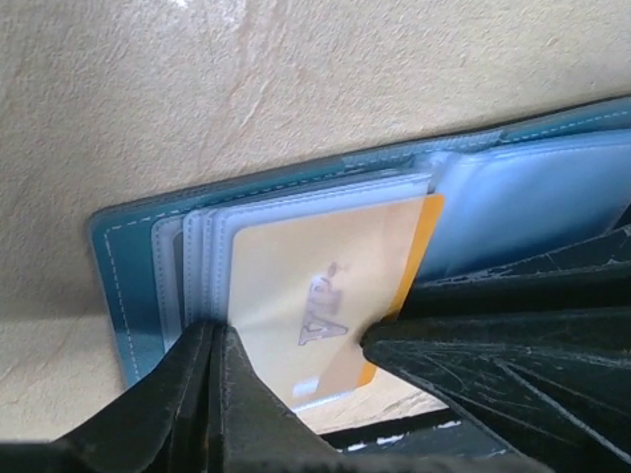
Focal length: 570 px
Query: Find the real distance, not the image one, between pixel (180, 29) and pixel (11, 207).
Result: approx. 1.8 inches
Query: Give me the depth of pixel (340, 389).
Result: approx. 7.6 inches
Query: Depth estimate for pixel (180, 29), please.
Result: approx. 3.6 inches
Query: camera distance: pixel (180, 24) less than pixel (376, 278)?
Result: yes
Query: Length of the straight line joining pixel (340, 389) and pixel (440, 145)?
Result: approx. 3.6 inches
